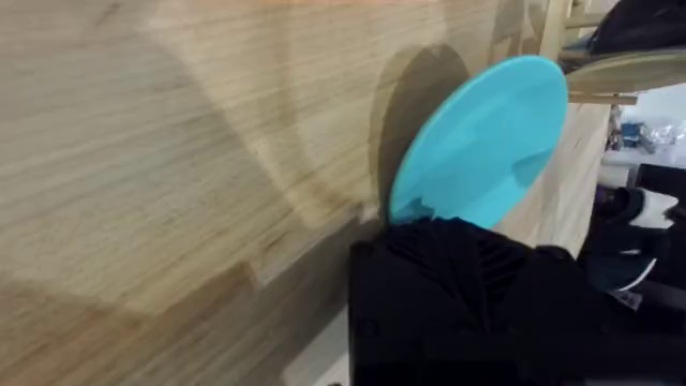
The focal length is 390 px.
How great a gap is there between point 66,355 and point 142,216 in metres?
0.035

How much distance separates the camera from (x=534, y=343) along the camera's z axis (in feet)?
0.348

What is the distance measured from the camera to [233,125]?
11.3 centimetres

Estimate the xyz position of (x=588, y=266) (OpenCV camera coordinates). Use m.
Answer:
(1.008, 0.281, 1.578)

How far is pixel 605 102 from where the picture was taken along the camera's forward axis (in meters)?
0.373

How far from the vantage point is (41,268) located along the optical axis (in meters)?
0.083

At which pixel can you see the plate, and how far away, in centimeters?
(482, 133), 19.1 centimeters

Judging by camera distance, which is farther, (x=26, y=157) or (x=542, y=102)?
(x=542, y=102)

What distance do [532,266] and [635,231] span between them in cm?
171.3

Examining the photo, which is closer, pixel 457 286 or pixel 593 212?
pixel 457 286

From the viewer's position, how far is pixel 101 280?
9.3 cm

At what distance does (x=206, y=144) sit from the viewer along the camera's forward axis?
10.7 cm

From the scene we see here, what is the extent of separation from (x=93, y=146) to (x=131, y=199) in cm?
1.5

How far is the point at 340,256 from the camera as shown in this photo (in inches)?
6.58

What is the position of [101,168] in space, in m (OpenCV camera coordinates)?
(-0.054, -0.006, 0.088)

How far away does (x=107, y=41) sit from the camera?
8.4 centimetres

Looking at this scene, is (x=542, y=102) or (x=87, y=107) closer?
(x=87, y=107)

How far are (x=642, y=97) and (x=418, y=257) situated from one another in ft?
8.126
